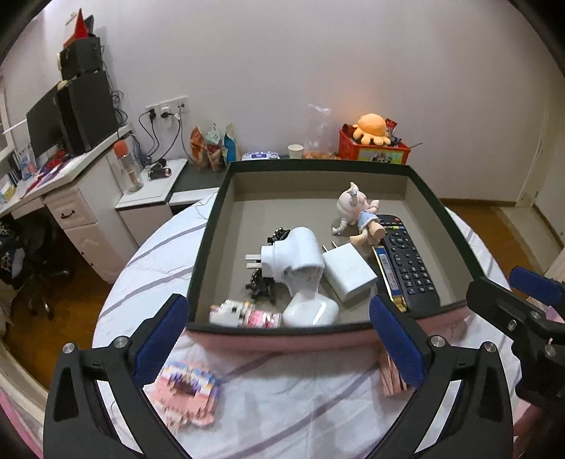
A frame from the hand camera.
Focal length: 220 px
> Tell me how far into the scene the white earbud case located at x=311, y=313 sits, measured from the camera. [centimeters] Number only.
17.2
> Tell me how far into the scene the striped bedspread located at x=300, y=417 sits, measured from the camera. [centimeters] Number only.
12.7
> Tell me how far into the scene the rose-gold cylinder located at x=390, y=380 sits, measured from the camera. [centimeters] Number only.
12.2
> Tell me how far into the scene pixel x=122, y=100 sits, measured from the camera. [centimeters] Number only.
79.9
> Tell me how far into the scene pixel x=297, y=174 sits, measured from the camera. [centimeters] Number only.
30.5
> Tell me how far into the scene pixel x=184, y=247 sits, measured from the camera. [centimeters] Number only.
25.9
> How far from the striped bedspread located at x=300, y=417 is the white earbud case located at x=311, y=313? [centimeters] Number only.
9.3
> Estimate the camera's range to pixel x=302, y=177. [centimeters] Number only.
30.7
